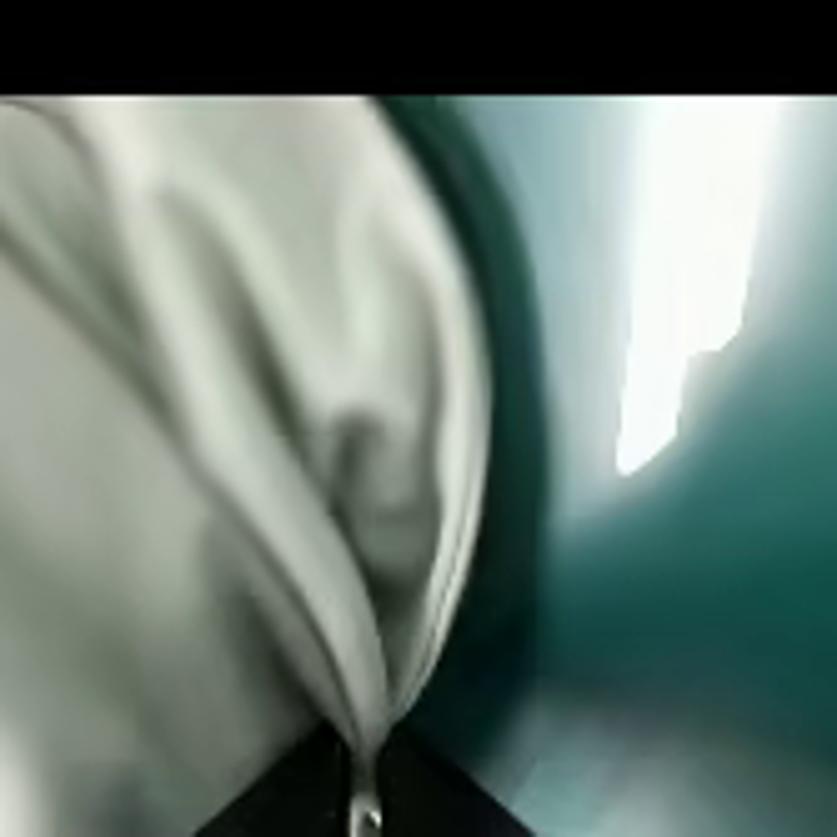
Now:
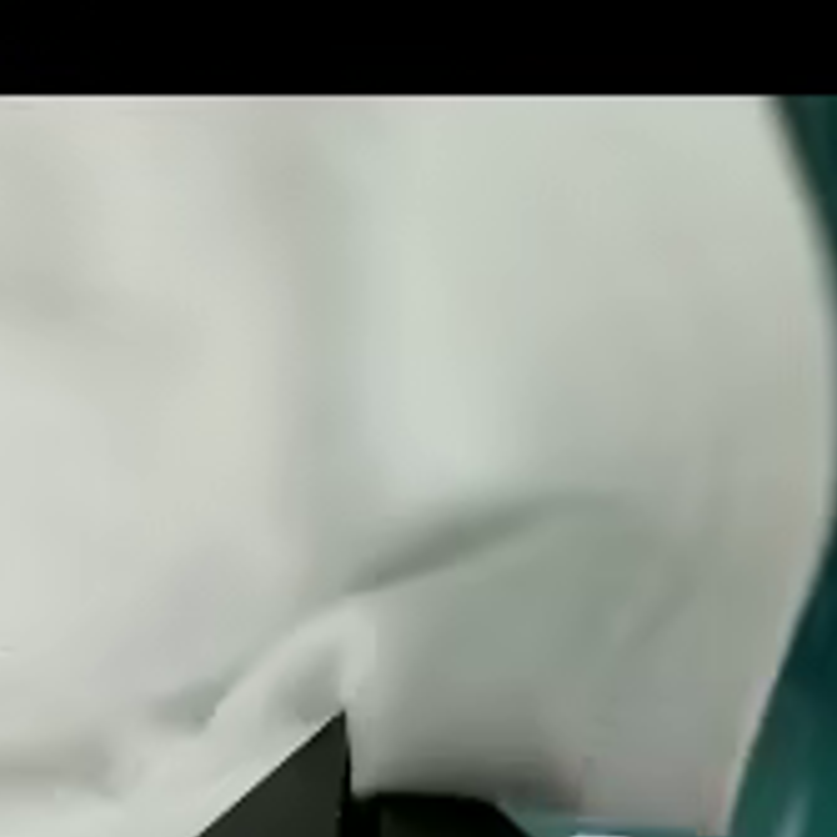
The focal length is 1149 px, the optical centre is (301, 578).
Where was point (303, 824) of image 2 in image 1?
on the gripper
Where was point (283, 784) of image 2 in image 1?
on the gripper
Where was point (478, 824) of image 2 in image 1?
on the gripper
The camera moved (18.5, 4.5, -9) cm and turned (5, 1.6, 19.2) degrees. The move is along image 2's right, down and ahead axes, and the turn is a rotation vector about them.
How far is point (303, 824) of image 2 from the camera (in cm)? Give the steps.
Same point in image 1: it moves with the camera, so can't triangulate
Depth ≈ 12.7 cm
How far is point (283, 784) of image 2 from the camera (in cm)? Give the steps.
Same point in image 1: it moves with the camera, so can't triangulate
Depth ≈ 13.9 cm
